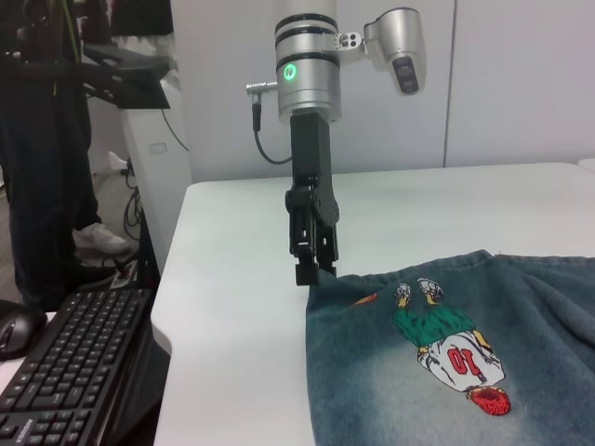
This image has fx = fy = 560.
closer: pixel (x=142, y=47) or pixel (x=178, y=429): pixel (x=178, y=429)
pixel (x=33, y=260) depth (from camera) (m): 1.676
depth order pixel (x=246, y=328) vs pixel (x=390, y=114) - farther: pixel (x=390, y=114)
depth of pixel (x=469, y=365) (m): 0.401
